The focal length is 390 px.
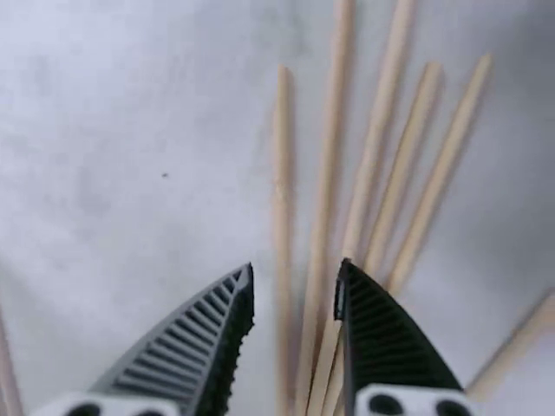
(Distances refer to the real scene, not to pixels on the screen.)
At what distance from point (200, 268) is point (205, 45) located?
0.255ft

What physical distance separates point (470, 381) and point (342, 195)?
0.091m

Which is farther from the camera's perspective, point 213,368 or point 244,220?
point 244,220

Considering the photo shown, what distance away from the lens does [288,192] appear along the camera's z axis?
13.4cm

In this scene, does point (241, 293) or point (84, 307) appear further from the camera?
point (84, 307)

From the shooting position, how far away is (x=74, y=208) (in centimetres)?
14.4

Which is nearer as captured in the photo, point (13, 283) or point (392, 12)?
point (392, 12)

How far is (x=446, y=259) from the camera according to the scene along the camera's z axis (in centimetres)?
13.7

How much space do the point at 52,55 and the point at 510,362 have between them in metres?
0.195

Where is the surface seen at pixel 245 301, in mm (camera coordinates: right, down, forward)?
(-10, 27, 117)

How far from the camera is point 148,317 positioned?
0.158m

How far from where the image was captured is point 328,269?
143 mm

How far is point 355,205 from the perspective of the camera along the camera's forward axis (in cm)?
13.3

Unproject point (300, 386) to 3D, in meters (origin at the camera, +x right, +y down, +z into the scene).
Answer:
(0.009, 0.073, 0.162)

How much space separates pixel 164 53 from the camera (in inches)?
4.83

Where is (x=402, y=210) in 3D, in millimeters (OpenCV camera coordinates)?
(42, 0, 132)

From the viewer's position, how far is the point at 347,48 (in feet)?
0.383

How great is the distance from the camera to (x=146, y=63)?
0.124m

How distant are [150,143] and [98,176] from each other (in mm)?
24

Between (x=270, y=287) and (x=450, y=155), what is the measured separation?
0.077 metres
